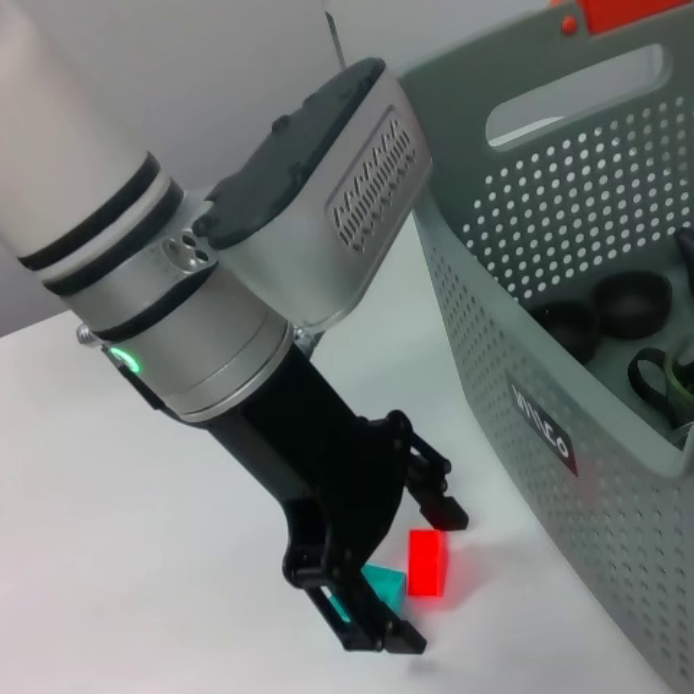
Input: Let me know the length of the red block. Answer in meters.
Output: About 0.031m
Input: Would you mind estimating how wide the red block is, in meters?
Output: About 0.018m
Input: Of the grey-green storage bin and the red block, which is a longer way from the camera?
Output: The red block
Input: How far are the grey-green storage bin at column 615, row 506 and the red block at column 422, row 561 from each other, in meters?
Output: About 0.131m
